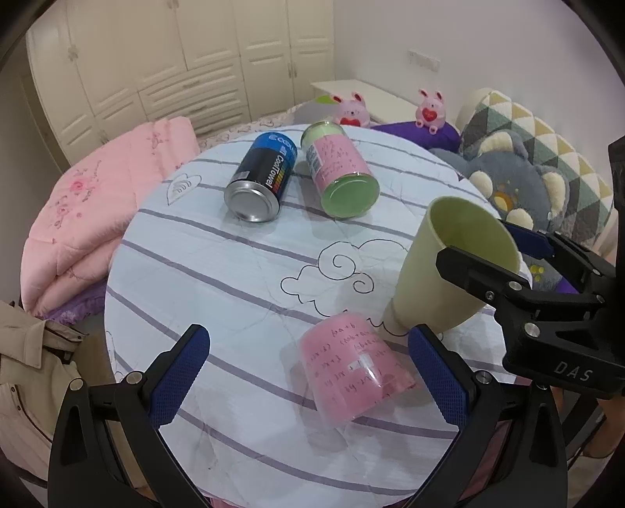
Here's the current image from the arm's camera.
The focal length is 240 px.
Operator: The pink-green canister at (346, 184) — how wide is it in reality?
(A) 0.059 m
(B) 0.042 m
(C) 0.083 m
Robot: (A)
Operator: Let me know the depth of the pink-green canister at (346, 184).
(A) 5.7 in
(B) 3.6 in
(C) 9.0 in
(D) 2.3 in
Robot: (C)
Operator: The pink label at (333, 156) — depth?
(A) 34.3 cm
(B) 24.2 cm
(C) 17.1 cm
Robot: (B)
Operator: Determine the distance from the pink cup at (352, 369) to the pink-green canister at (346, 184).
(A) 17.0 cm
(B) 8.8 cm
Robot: (A)
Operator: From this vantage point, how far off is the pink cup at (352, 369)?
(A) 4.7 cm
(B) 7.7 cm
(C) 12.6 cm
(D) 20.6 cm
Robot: (C)
